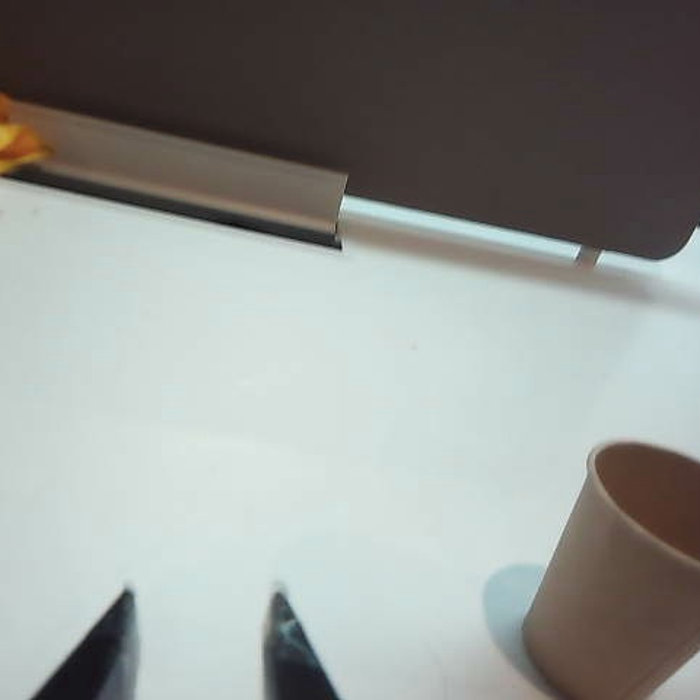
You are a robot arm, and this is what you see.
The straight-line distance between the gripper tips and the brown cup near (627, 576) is twenty centimetres.
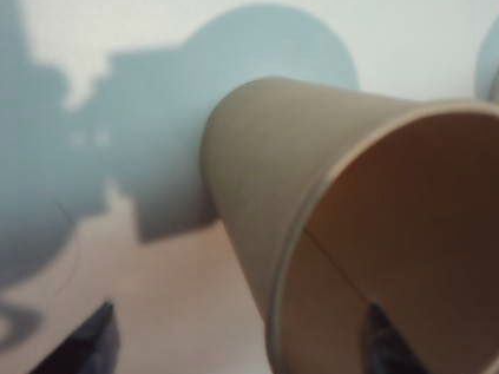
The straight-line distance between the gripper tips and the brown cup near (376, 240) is nine centimetres.
